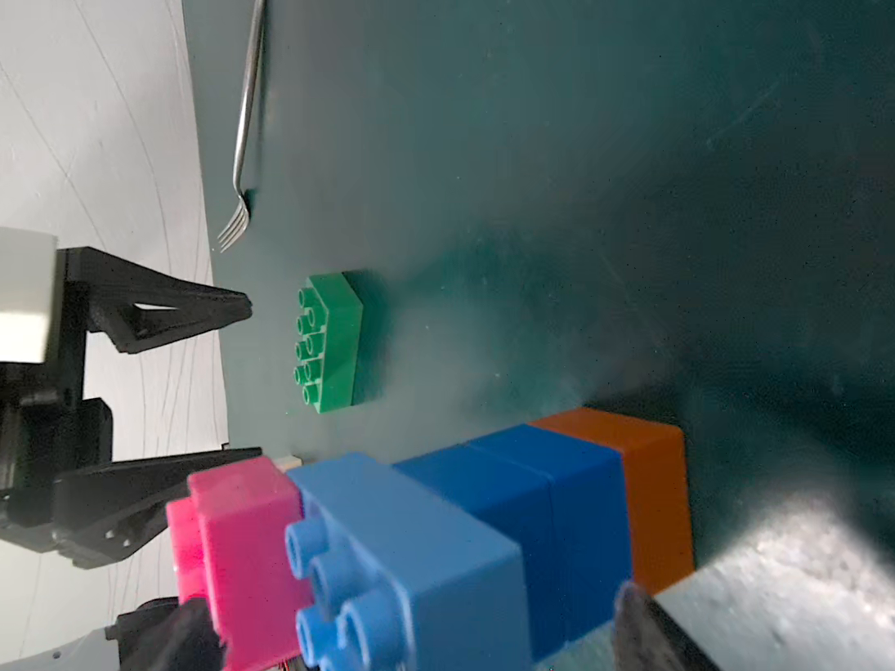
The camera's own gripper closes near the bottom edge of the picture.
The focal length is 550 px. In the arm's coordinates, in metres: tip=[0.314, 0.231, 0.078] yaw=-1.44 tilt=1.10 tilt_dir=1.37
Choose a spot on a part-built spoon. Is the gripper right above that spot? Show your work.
Part-built spoon: at (566, 516)
Where the gripper would land: (520, 587)
Error right in the image: about 0.003 m
Error up in the image: about 0.013 m
Image right, in the arm's axes = (cos(yaw), sin(yaw)) = (cos(-1.44), sin(-1.44)) = (0.130, -0.991)
Image up, in the arm's axes = (-sin(yaw), cos(yaw)) = (0.991, 0.130)
Move = error right * image right + error up * image up = 0.003 * (0.130, -0.991) + 0.013 * (0.991, 0.130) = (0.013, -0.001) m
Goal = tip + move = (0.314, 0.231) + (0.013, -0.001) = (0.327, 0.230) m
Distance to move = sqrt(0.013^2 + (-0.001)^2) = 0.013 m
Lined up (within 0.02 m)? 0.013 < 0.02, so yes
